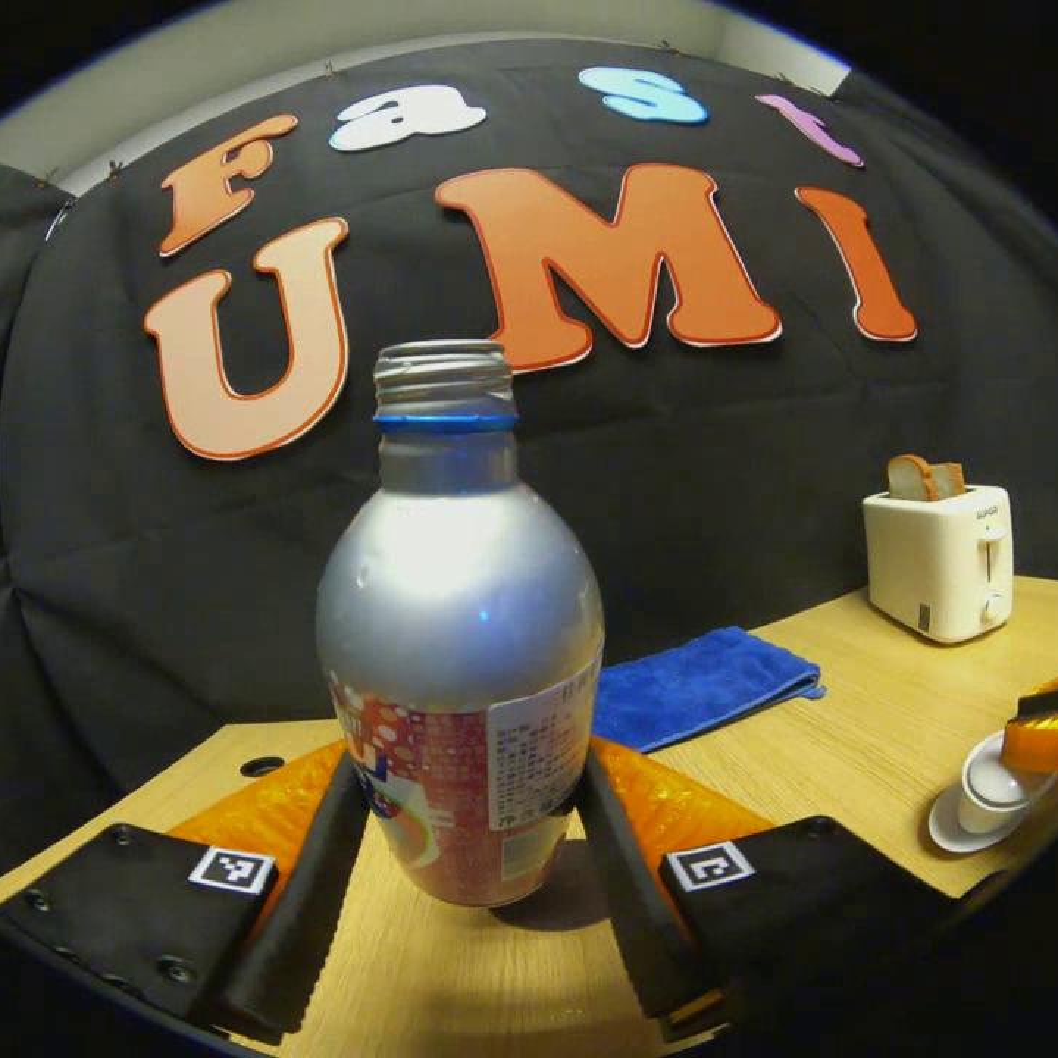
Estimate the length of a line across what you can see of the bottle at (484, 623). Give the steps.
Real span ≈ 5.7 cm
Edge pixels: (316, 623), (603, 623)
Span in pixels = 603 - 316 = 287 px
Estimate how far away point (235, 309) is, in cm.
44.1
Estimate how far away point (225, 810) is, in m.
0.09
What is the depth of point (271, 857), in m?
0.07
